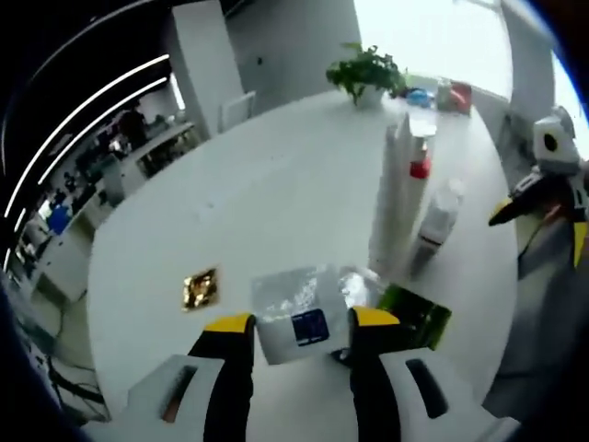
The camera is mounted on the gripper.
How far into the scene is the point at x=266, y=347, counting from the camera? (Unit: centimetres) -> 9.7 centimetres or so.
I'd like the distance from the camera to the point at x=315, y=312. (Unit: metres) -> Maybe 0.102 metres.
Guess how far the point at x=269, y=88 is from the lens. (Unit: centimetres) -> Around 272.7 centimetres.
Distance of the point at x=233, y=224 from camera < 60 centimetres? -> yes
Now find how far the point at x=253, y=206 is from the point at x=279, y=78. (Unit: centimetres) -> That's roughly 306.9 centimetres.
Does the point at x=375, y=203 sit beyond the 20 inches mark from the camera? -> no
